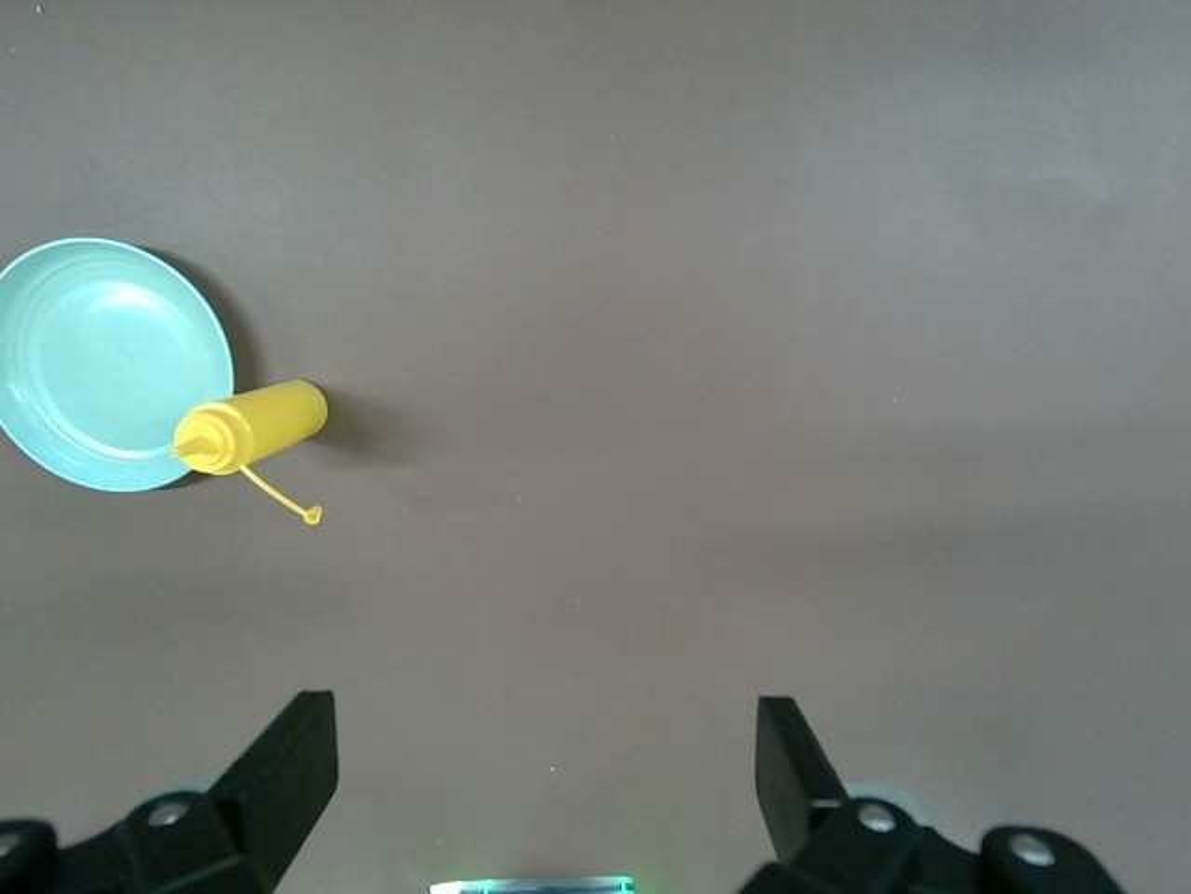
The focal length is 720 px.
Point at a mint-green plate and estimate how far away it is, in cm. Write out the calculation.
Position in the image: (114, 345)
Opposite edges: (116, 243), (116, 490)
Size in the image = 490 - 243 = 247 px
Actual size: about 19.7 cm
Depth = focal length * actual size / size in the image = 720 * 19.7 / 247 = 57.4 cm
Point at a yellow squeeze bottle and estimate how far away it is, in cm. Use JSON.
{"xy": [242, 429], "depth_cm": 45.3}
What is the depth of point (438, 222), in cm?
56.1
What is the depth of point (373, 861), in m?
0.684
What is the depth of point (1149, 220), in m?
0.564
